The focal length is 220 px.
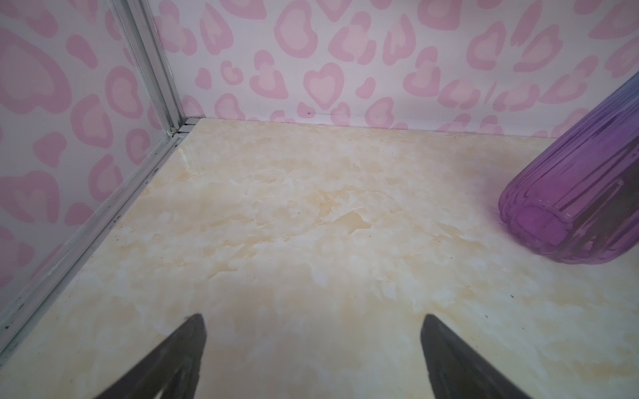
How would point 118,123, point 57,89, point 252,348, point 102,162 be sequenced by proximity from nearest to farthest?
point 252,348 → point 57,89 → point 102,162 → point 118,123

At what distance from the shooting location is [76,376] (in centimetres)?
15.6

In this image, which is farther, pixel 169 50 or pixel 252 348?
pixel 169 50

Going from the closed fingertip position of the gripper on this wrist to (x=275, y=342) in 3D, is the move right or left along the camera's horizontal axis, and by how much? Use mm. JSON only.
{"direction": "left", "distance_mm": 27}

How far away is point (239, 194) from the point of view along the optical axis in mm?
287

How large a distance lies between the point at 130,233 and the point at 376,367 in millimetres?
266

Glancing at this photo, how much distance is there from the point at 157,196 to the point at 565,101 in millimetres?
698

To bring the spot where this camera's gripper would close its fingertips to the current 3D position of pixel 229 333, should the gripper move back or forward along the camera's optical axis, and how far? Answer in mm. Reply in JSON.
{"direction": "forward", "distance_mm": 84}

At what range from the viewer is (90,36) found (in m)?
0.293

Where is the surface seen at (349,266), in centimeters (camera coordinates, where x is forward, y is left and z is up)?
(22.2, -3.9, -6.3)

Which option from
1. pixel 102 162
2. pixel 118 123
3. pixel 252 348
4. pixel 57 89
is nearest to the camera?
pixel 252 348

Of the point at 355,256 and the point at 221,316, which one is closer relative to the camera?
the point at 221,316

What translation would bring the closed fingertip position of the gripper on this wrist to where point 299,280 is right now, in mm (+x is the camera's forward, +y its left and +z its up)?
(117, 10, -21)

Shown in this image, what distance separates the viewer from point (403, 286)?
0.211 meters

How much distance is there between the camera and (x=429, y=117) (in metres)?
0.442

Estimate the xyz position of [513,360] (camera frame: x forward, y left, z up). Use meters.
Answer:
(0.173, -0.157, -0.117)

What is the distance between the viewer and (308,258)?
0.227 meters

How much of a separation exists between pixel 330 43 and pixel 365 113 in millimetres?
132

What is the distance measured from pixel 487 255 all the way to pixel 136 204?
401mm

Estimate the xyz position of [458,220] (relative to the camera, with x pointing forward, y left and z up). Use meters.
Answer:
(0.269, -0.178, -0.024)

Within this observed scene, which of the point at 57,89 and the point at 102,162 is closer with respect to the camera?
the point at 57,89

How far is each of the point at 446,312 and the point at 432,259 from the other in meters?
0.051

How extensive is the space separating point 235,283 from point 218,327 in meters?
0.036

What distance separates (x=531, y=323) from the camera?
19.3 cm

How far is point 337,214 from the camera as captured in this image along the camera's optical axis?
26.8 centimetres

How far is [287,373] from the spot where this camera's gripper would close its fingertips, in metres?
0.097

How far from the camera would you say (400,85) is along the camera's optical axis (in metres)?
0.405
